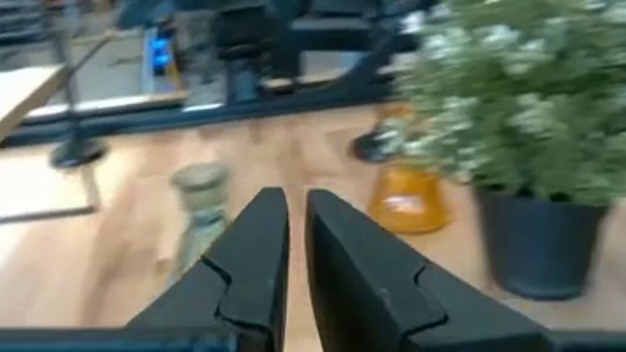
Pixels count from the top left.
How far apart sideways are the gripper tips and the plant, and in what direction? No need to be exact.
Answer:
16 centimeters to the right
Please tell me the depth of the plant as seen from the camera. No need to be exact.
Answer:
29 centimeters
